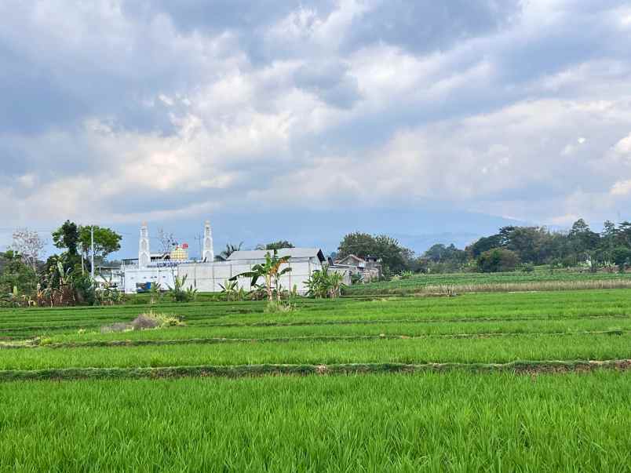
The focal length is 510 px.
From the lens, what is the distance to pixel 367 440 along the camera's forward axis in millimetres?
4074

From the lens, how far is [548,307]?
21969 mm

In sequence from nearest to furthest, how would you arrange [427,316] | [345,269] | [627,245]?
[427,316] → [345,269] → [627,245]

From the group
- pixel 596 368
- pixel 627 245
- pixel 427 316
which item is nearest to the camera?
pixel 596 368

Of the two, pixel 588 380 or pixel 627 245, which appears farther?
pixel 627 245

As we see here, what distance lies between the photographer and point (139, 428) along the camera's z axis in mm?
4539

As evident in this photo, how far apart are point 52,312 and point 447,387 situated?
2747cm

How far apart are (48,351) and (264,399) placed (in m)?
8.78

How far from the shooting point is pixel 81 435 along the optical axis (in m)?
4.32

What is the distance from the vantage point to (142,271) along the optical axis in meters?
53.7

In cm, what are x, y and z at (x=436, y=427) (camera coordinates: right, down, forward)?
(103, 161, 433)

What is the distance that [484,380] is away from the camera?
6648mm

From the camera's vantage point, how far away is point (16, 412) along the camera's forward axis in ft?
17.6

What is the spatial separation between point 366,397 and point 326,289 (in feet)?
116

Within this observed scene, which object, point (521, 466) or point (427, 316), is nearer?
point (521, 466)

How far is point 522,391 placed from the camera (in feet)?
19.3

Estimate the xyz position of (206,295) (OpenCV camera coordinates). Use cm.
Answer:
(-913, 491, 4269)

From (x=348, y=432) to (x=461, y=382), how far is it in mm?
2840

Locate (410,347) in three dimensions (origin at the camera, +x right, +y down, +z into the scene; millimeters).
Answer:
(1916, 2239, 10289)

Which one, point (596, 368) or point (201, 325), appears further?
point (201, 325)

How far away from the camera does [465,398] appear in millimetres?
5527

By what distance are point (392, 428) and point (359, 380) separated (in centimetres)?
263

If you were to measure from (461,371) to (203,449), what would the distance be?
16.0ft
